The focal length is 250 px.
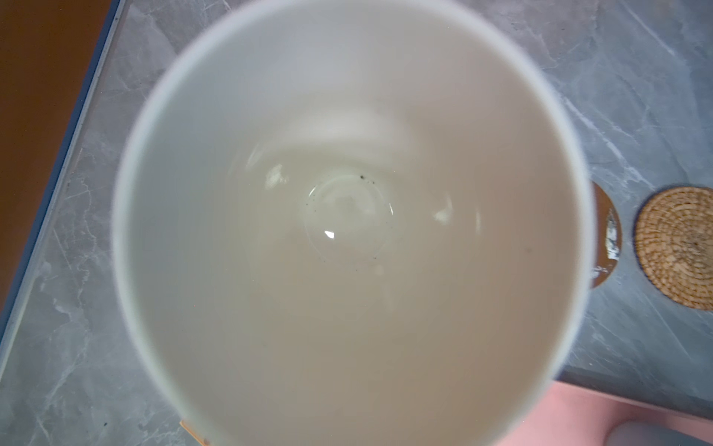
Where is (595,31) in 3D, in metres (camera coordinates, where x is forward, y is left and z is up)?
(0.268, -0.267, 0.188)

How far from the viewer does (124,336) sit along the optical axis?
23.9cm

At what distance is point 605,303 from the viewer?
23.3 cm

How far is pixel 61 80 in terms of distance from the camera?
276mm

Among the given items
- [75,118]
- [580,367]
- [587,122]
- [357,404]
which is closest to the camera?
[357,404]

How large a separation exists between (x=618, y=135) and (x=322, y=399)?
14.05 inches

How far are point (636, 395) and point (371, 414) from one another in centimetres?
31.5

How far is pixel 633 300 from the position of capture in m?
0.23

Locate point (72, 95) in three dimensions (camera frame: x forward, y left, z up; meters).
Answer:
(0.282, 0.311, 0.130)

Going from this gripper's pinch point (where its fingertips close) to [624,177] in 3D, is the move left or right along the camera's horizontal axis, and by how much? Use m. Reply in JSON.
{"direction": "right", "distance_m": 0.275}

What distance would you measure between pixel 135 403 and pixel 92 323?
0.08 m

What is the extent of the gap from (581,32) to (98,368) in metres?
0.58

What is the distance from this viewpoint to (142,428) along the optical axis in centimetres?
22.8

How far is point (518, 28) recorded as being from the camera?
0.27 meters

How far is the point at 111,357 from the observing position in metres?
0.24

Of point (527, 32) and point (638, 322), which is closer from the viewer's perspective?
point (638, 322)

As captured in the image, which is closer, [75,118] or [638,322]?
[638,322]

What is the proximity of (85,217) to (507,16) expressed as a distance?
1.600 feet

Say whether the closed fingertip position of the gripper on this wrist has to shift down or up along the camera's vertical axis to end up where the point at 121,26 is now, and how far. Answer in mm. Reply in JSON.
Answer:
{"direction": "up", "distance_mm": 254}

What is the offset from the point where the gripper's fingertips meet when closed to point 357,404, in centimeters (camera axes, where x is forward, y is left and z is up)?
(-2.8, -0.3, 0.5)

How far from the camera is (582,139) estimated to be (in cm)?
25.3

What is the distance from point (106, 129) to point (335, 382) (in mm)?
345

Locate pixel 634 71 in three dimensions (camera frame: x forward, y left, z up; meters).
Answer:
(0.262, -0.300, 0.144)

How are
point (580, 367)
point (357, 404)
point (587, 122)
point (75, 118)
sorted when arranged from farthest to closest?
point (75, 118) → point (587, 122) → point (580, 367) → point (357, 404)

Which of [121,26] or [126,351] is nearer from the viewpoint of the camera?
[126,351]

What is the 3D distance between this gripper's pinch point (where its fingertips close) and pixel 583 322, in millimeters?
261

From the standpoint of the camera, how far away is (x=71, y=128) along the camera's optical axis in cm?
27.5
